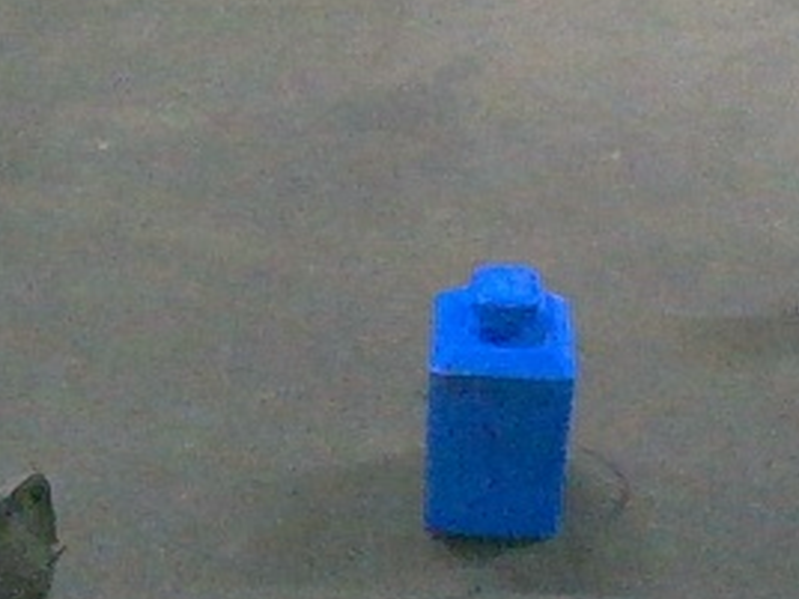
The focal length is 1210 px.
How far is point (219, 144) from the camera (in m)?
0.687
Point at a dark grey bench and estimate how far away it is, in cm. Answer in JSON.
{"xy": [64, 198], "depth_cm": 62.6}
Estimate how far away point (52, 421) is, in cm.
46.7
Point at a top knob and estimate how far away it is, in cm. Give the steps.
Position in the image: (502, 290)
Endpoints: (508, 266), (508, 341)
Apparent size = 341 − 266 = 75 px
Actual size ≈ 2.4 cm
Distance from the camera = focal length × actual size ÷ apparent size = 1210 × 2.4 ÷ 75 = 38.7 cm
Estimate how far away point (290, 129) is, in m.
0.711
